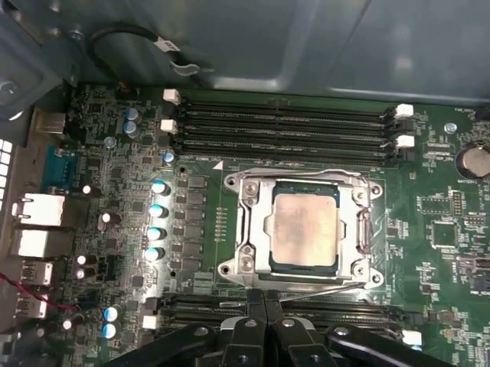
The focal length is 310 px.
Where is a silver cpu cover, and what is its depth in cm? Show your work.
Location: (303, 240)
Edges: (236, 229), (370, 231)
Span in the image = sqrt((370 - 236)**2 + (231 - 229)**2) = 134 px
Real span ~ 8.3 cm
Depth = focal length * real span / span in the image = 310 * 8.3 / 134 = 19.2 cm
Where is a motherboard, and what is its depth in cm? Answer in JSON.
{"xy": [218, 194], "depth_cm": 19.5}
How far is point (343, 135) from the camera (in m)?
0.202
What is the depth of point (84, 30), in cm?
15.4
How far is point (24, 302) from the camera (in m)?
0.168
